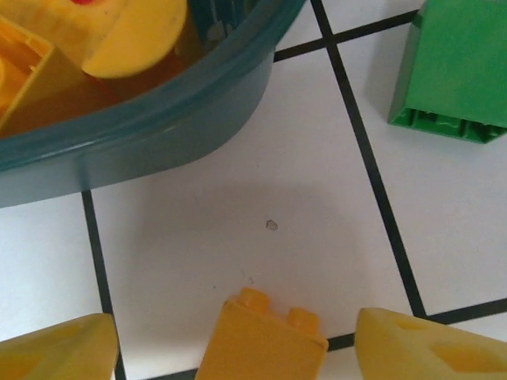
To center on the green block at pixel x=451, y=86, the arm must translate right.
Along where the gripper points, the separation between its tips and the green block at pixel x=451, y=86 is 0.038 m.
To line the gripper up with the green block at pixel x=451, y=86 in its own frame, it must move 0.058 m up.
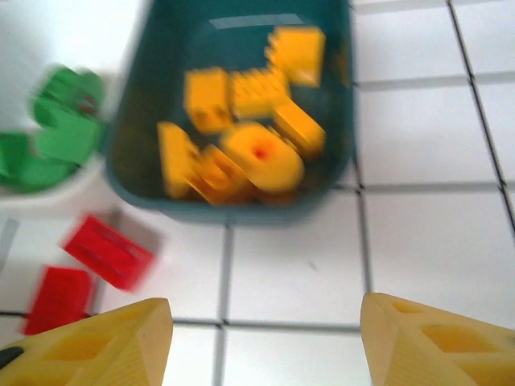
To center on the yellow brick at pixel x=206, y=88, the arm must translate left.
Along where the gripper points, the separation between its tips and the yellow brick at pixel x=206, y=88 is 0.201 m.
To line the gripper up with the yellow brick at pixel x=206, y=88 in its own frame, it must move 0.036 m up.
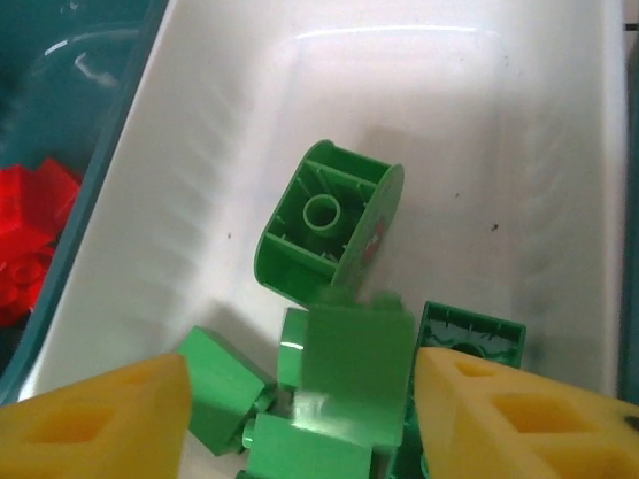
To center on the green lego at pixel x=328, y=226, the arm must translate right.
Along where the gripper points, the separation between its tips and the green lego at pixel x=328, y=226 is 0.064 m.
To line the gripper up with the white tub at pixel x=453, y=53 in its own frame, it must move 0.043 m up.
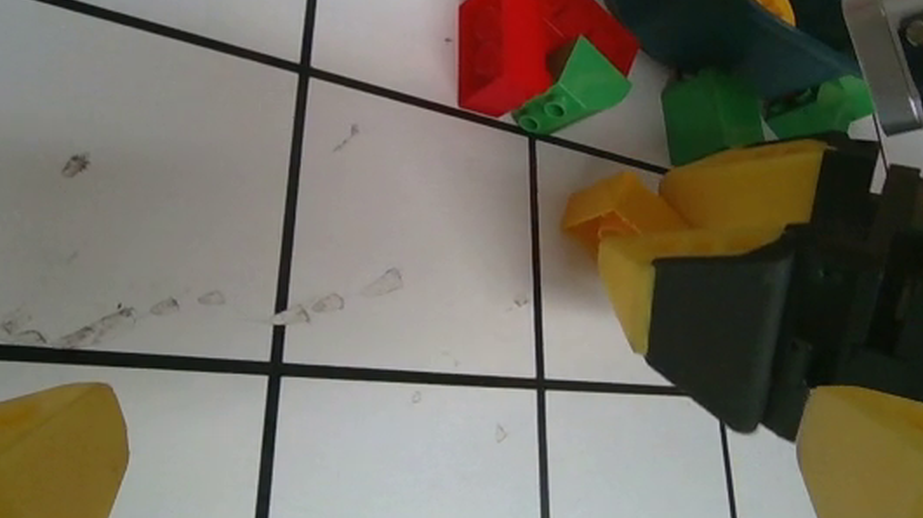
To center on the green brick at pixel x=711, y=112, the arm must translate right.
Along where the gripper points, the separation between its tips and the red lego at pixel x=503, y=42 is 0.178 m.
